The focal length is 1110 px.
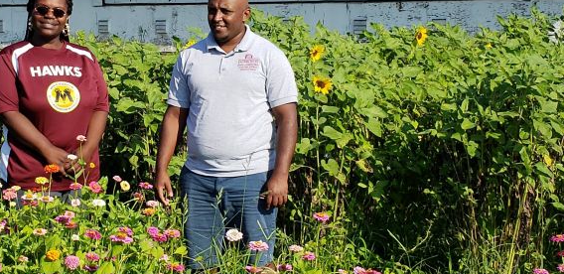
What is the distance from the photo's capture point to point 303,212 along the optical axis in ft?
18.5

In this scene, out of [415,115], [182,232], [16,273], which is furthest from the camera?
[415,115]

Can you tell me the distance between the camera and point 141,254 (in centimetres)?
399

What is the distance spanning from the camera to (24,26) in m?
20.7

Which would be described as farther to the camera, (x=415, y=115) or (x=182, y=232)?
(x=415, y=115)

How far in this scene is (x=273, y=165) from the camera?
15.3 feet

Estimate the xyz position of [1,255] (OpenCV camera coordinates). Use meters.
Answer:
(-0.96, 0.41, 3.77)

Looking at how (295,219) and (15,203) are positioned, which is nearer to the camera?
(15,203)

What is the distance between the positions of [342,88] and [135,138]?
3.68ft

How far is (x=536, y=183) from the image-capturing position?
16.7 ft

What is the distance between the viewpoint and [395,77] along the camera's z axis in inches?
243

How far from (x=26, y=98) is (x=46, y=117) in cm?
12

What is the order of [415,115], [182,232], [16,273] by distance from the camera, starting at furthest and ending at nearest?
[415,115], [182,232], [16,273]

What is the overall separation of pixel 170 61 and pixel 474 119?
1848 mm

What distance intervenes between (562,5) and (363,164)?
1159cm

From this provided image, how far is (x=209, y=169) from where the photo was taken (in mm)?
4586

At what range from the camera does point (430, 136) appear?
212 inches

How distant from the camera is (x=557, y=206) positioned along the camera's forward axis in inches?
198

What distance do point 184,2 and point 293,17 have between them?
12.0 m

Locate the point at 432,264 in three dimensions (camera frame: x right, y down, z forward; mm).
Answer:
(736, 626, 5560)

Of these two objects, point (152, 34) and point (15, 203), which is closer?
point (15, 203)

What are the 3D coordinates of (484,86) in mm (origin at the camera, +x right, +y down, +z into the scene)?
(914, -229, 5136)

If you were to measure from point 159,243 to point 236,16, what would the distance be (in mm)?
962
